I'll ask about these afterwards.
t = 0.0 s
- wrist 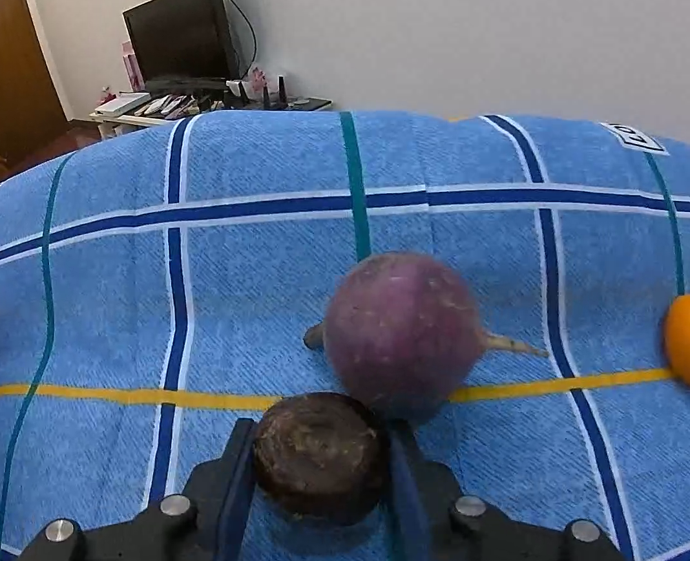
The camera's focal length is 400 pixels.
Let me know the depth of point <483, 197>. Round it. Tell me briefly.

The distance from the camera to point <483, 197> is 15 centimeters.

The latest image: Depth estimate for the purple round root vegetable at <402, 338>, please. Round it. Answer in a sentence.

The camera sees the purple round root vegetable at <402, 338> at a depth of 10 centimeters.

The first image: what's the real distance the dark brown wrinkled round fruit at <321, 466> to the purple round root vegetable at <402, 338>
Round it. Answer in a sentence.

From the dark brown wrinkled round fruit at <321, 466> to the purple round root vegetable at <402, 338> it is 4 centimeters.

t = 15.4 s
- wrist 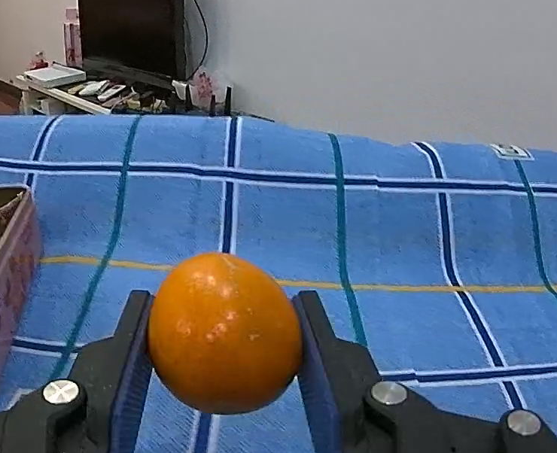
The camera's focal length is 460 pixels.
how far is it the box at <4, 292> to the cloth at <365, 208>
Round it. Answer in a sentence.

The real-world distance between the box at <4, 292> and the cloth at <365, 208> is approximately 24 centimeters.

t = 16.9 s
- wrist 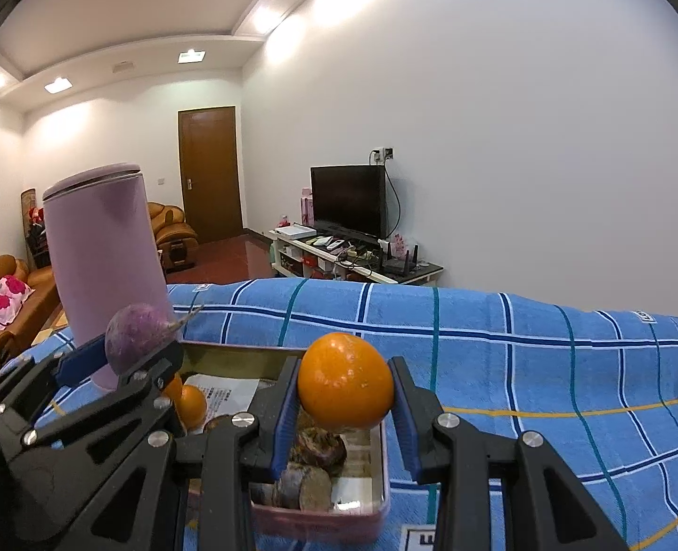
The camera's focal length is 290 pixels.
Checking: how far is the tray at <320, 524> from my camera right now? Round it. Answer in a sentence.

The picture puts the tray at <320, 524> at a depth of 11 centimeters.

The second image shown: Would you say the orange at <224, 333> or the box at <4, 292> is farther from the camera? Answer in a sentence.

Looking at the orange at <224, 333> and the box at <4, 292>, the one further back is the box.

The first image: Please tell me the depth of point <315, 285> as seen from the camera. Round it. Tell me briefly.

From the lens, point <315, 285> is about 15 centimeters away.

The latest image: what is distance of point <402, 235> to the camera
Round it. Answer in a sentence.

Relative to the camera, point <402, 235> sits at a depth of 175 centimeters.

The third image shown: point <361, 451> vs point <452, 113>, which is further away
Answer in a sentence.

Of point <361, 451> and point <452, 113>, the one farther from the camera is point <452, 113>.

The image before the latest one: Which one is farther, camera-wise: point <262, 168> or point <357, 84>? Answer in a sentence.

Between point <262, 168> and point <357, 84>, the greater distance from the camera belongs to point <357, 84>.

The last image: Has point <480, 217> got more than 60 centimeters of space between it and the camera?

Yes

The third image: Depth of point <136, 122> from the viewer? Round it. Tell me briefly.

The camera's distance to point <136, 122> comes out to 292 centimeters.

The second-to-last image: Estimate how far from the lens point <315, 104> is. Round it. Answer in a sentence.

Relative to the camera, point <315, 104> sits at a depth of 150 centimeters.

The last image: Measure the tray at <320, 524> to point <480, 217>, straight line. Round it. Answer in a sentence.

Going straight from the tray at <320, 524> to point <480, 217> covers 143 centimeters.

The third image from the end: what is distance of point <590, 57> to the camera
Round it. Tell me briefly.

The camera depth at point <590, 57> is 73 centimeters.

